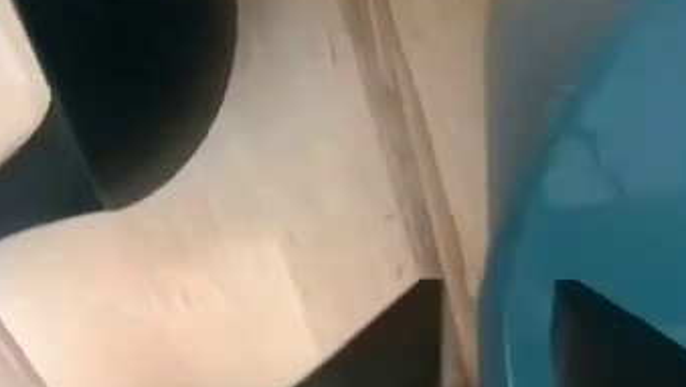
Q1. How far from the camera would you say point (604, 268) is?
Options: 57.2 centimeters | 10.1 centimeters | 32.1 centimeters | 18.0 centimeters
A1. 18.0 centimeters

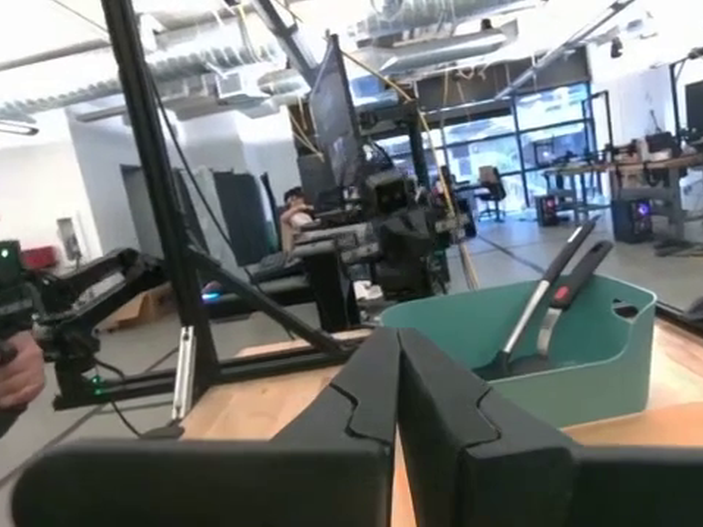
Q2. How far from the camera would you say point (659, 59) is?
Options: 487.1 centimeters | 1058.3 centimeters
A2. 487.1 centimeters

